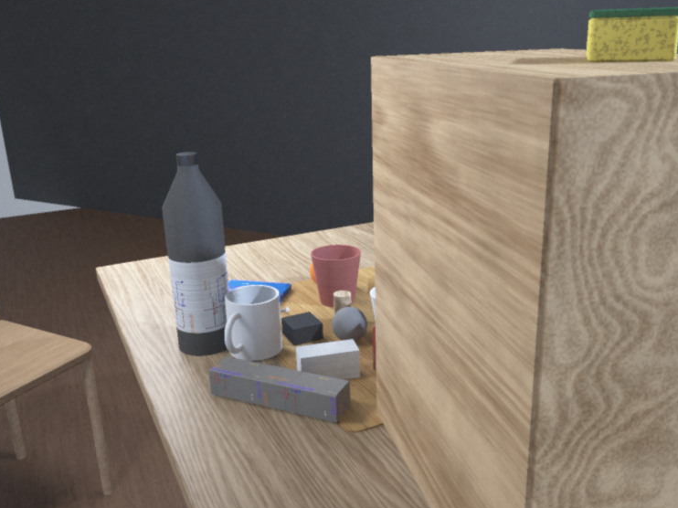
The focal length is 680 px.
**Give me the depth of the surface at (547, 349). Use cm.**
45 cm

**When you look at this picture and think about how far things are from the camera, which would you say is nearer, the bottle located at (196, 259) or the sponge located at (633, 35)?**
The sponge

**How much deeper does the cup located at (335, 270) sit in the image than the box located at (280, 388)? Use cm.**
30 cm

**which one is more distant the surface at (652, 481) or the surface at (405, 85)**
The surface at (405, 85)

